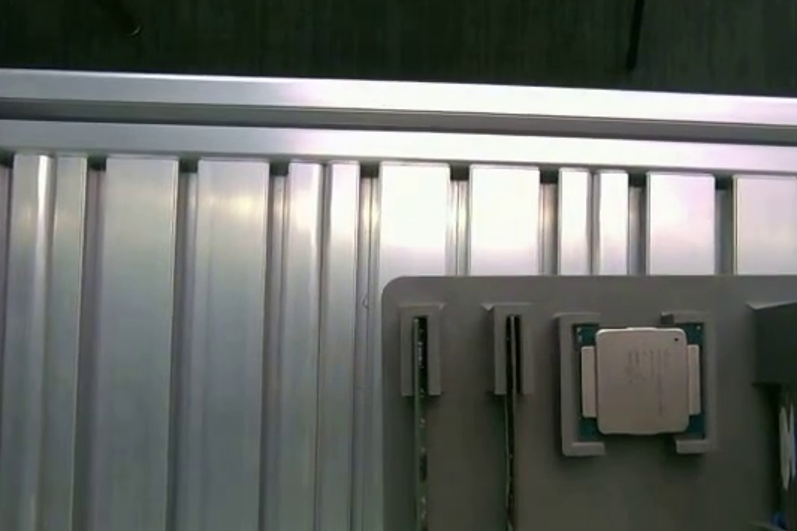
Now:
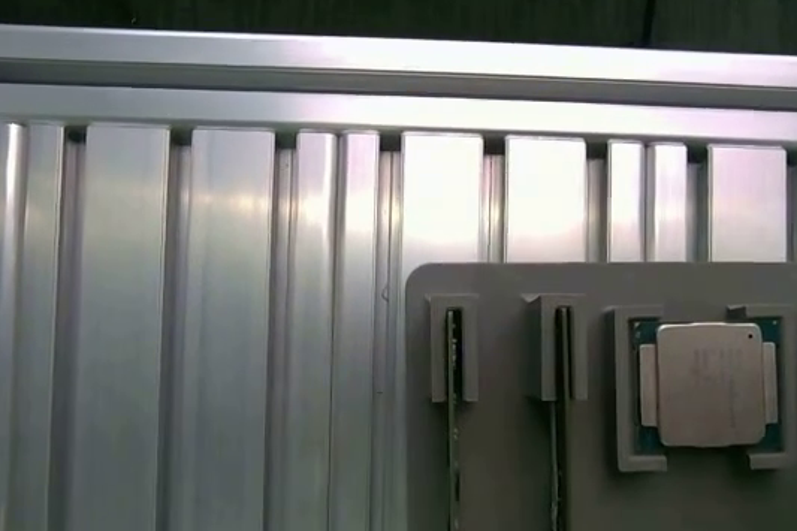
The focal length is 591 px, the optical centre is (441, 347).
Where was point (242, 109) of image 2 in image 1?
[241, 142]
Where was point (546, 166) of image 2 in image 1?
[505, 191]
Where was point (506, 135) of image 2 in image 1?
[470, 164]
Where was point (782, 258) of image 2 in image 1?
[711, 270]
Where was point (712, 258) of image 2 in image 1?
[649, 270]
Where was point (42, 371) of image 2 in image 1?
[68, 369]
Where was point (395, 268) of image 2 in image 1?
[373, 280]
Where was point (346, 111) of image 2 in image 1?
[331, 144]
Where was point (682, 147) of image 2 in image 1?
[624, 174]
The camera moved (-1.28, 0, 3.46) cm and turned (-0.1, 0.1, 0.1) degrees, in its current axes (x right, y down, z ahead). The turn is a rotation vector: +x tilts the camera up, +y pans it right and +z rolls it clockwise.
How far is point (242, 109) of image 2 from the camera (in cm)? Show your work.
Match in image 1: (241, 142)
Lens distortion: small
With the camera's turn undone = (241, 142) rotated by (0.1, -0.1, -0.1) degrees = (239, 141)
Shift in y = 141 - 109 = 32 px
Pixels from centre = 141 - 347 = -206 px
Depth = (focal length * move down - pixels from centre * move ahead) / shift = (591 * 0 - (-206) * 3.46) / 32 = (0 - (-712.76)) / 32 = 712.76 / 32 = 22.3 cm
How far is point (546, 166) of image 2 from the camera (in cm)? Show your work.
Match in image 1: (505, 191)
Lens distortion: small
With the camera's turn undone = (505, 191) rotated by (0.1, -0.1, -0.1) degrees = (504, 190)
Shift in x = 504 - 546 = -42 px
Pixels from centre = 504 - 441 = 63 px
Depth = (focal length * move right - pixels from centre * move ahead) / shift = (591 * (-1.28) - 63 * 3.46) / (-42) = (-756.48 - 217.98) / (-42) = -974.46 / (-42) = 23.2 cm
